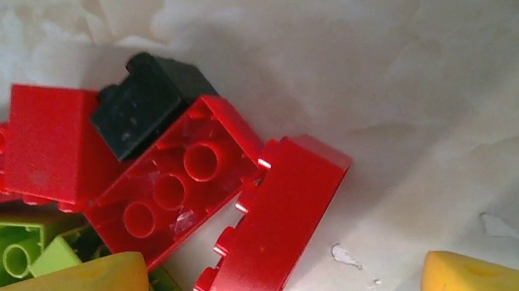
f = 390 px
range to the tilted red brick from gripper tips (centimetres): 2.0
